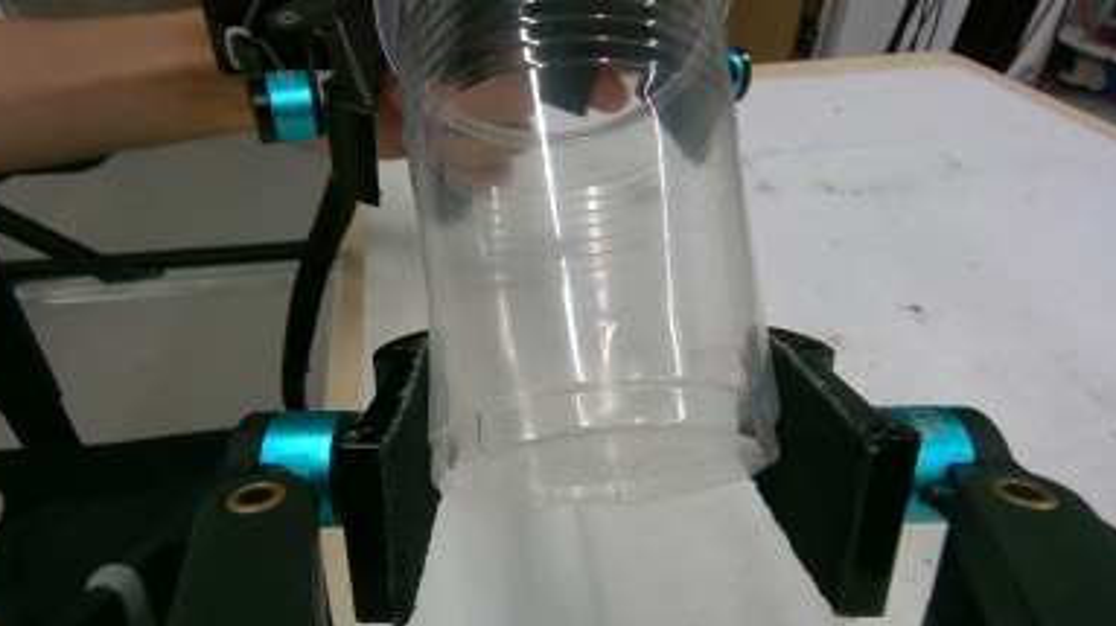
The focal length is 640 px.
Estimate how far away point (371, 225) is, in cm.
37.0
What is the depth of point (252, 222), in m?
1.59
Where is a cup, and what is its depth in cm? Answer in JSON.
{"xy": [604, 400], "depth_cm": 8.0}
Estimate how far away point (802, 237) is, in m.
0.35
